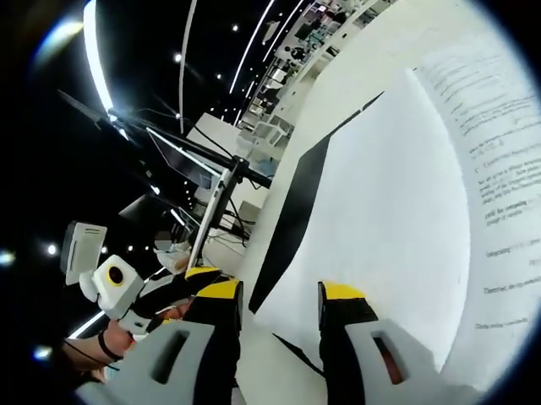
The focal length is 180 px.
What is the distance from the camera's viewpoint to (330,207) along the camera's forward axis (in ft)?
0.631

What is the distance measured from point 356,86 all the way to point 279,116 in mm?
2602

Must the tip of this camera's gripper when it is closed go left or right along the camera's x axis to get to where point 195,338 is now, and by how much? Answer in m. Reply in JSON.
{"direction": "left", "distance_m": 0.031}

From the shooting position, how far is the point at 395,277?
8.5 centimetres

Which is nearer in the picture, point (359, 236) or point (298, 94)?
point (359, 236)

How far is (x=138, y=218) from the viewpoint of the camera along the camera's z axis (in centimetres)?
124.8

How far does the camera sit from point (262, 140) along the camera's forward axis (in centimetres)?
327.3

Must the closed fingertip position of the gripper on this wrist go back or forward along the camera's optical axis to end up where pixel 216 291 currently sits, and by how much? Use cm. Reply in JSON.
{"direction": "back", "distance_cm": 4.6}

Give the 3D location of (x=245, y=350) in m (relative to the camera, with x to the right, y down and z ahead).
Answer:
(-0.048, 0.218, 0.201)

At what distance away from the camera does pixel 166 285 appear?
187 millimetres

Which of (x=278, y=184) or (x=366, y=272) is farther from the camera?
(x=278, y=184)

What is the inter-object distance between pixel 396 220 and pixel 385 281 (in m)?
0.042

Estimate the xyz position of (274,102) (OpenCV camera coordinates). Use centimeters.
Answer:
(-7.6, -270.3, 409.1)

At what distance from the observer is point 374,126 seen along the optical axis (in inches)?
6.64

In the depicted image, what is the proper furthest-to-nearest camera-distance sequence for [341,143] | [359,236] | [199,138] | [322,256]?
1. [199,138]
2. [341,143]
3. [322,256]
4. [359,236]

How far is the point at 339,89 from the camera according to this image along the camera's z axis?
35.2 centimetres

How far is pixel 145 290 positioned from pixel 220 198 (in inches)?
10.63

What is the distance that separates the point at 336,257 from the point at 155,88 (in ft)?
12.347

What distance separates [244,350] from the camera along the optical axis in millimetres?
204

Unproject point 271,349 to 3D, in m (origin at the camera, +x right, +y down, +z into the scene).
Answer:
(-0.006, 0.166, 0.157)

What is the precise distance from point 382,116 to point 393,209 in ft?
0.395

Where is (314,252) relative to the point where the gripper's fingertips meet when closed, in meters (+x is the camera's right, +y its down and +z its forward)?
(0.036, -0.013, 0.055)

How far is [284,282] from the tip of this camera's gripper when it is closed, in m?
0.087

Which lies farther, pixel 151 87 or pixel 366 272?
pixel 151 87

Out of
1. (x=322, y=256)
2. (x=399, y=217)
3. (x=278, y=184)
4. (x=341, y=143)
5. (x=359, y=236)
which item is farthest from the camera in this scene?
(x=278, y=184)

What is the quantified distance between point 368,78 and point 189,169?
49.6cm

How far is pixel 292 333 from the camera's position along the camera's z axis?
5.62 inches
